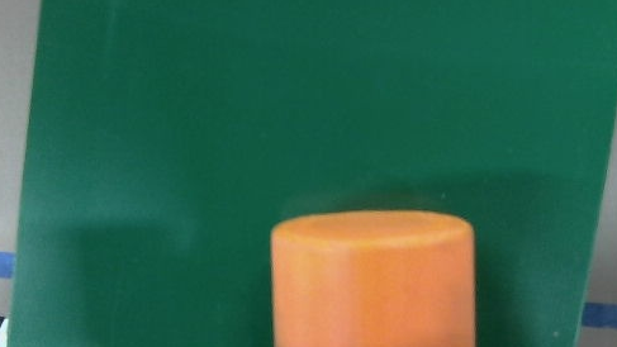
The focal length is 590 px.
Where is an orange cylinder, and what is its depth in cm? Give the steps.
Pixel: (373, 286)
Endpoints: (275, 342), (474, 342)
Size in pixels = 474 - 275 = 199 px
Real size ≈ 4.4 cm
Distance = focal length * real size / size in pixels = 590 * 4.4 / 199 = 13.0 cm
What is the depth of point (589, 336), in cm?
23.2
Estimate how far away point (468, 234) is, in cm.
13.0
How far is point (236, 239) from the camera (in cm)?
15.4
